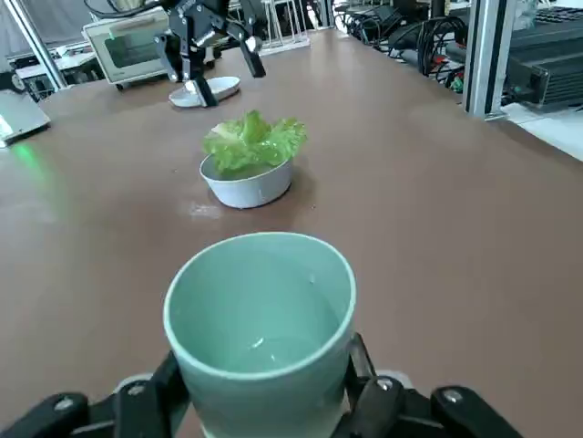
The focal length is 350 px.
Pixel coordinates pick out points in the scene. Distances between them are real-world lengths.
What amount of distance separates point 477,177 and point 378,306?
21.9 cm

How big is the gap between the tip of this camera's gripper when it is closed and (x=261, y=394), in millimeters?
57

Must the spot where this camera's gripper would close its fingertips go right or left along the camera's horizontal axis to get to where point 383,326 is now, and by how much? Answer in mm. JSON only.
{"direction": "right", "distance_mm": 76}

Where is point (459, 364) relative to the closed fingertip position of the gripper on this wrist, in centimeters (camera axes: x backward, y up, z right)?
(-7.5, -4.0, 11.8)

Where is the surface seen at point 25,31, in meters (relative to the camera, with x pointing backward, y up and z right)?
(-1.342, 0.722, -1.019)

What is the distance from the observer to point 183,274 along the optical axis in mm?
132

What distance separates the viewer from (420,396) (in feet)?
0.346

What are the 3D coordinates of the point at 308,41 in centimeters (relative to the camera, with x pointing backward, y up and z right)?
(-126.8, 64.6, 5.7)

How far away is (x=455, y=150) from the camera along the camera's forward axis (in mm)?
458

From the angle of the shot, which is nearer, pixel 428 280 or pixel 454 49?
pixel 428 280

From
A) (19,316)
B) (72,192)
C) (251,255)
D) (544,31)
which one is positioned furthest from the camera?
(544,31)

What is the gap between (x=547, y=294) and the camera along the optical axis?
0.261 m

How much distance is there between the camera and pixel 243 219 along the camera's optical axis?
415 mm

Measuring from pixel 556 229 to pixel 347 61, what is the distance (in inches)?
30.32

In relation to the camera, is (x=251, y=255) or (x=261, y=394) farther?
(x=251, y=255)

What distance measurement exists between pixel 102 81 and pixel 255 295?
1580mm

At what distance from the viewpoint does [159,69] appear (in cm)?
117.9

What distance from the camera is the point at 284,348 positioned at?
0.164m

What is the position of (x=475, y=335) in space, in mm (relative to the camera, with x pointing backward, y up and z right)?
(-245, -80, 127)

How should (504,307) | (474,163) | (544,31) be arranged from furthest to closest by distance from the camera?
(544,31)
(474,163)
(504,307)

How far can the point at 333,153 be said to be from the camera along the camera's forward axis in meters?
0.512

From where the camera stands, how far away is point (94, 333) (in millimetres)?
311

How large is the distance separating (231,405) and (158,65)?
1289 millimetres

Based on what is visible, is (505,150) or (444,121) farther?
(444,121)

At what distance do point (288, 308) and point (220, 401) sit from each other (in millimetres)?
58

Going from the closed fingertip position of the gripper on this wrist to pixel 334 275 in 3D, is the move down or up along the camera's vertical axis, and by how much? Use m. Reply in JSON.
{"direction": "up", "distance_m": 0.034}

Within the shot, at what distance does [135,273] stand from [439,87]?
60.7 centimetres
